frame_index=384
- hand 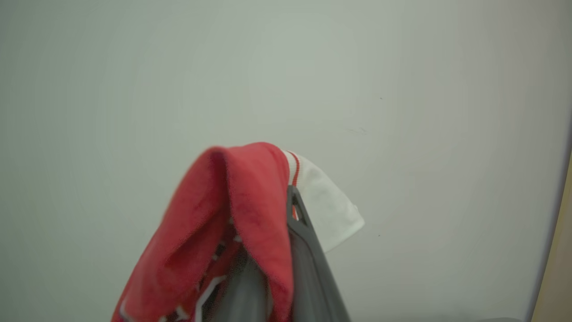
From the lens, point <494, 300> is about 72.5 cm away.
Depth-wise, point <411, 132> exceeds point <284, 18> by 8.2 cm.
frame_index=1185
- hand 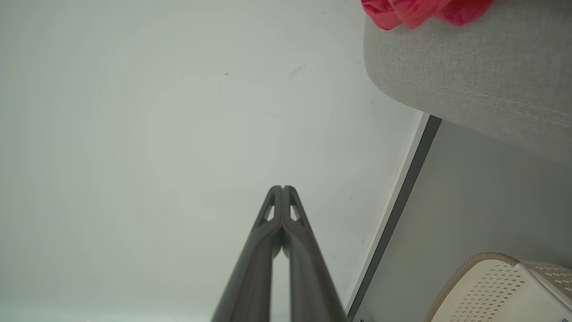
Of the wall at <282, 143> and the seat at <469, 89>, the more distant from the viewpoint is the wall.
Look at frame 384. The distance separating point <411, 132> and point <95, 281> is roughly 88.8 cm.
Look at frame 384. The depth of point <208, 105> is 51.2 cm.
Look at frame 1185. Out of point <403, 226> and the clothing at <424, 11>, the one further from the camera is point <403, 226>.
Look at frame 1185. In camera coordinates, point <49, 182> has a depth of 62.0 cm.
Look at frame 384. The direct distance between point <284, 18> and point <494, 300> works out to 113.6 cm.
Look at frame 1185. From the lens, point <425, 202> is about 65.6 cm away.
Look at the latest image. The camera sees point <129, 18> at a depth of 45.4 cm.
